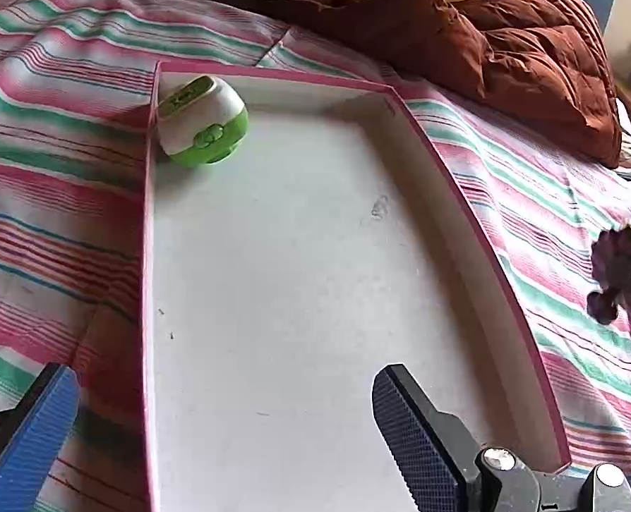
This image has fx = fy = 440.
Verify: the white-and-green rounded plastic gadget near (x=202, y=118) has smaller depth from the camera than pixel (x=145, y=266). no
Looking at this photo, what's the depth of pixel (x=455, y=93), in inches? Depth: 17.5 inches.
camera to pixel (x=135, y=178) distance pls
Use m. Roughly 0.235 metres.
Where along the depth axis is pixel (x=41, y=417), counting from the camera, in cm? Close to 7.7 centimetres.
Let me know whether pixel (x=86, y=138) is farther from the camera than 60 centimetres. no
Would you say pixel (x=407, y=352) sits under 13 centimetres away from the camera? no
